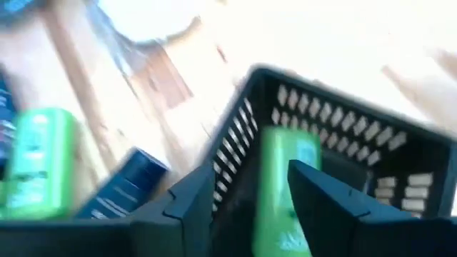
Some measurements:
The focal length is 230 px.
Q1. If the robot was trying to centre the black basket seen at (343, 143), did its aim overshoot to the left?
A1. Yes.

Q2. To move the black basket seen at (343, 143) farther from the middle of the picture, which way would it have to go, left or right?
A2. Right.

